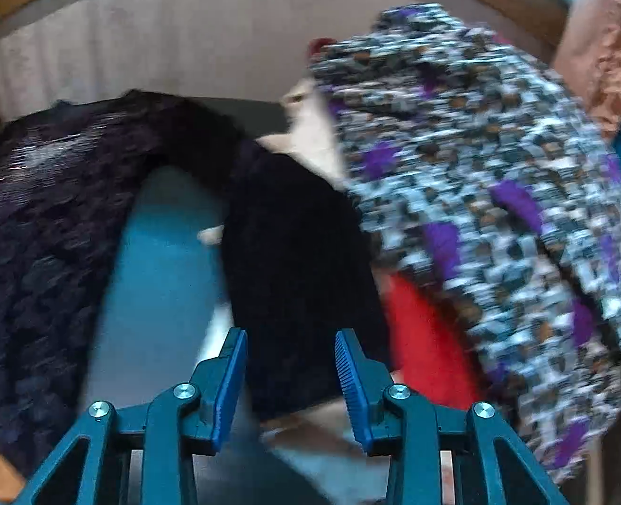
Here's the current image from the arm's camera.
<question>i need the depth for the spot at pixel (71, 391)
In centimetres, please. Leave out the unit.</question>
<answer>12.3</answer>
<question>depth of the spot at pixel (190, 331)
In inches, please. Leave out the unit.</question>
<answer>7.0</answer>
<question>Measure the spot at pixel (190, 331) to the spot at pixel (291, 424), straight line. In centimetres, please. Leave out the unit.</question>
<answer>9.0</answer>
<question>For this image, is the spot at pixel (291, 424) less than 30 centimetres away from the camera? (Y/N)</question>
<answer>Y</answer>
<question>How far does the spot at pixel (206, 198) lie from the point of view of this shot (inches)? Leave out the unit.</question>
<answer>10.1</answer>
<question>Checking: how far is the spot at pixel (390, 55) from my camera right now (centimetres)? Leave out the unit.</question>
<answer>17.1</answer>
